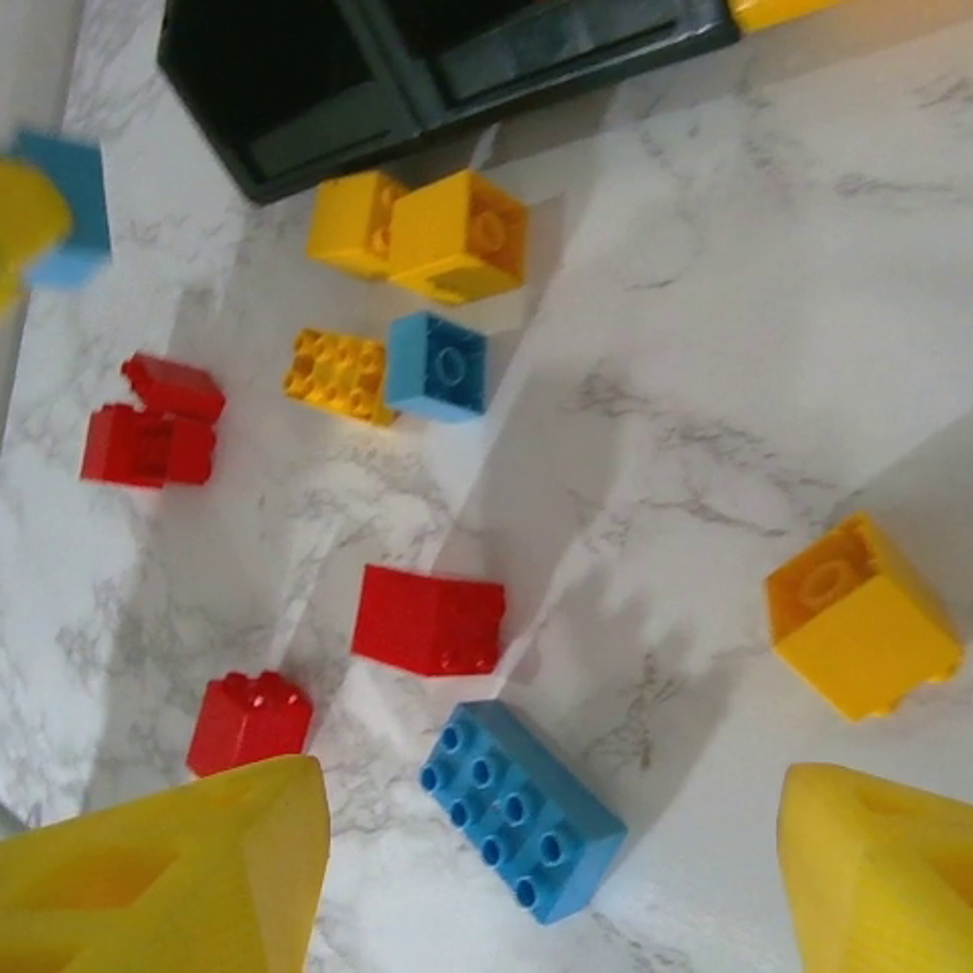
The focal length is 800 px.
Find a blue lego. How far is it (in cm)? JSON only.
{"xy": [534, 821], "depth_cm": 23.0}
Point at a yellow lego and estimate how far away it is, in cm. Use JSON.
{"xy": [862, 629], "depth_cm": 17.6}
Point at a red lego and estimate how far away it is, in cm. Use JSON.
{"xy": [420, 623], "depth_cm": 25.3}
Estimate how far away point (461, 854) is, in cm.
27.1
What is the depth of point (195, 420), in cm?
40.2
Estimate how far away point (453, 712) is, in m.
0.257
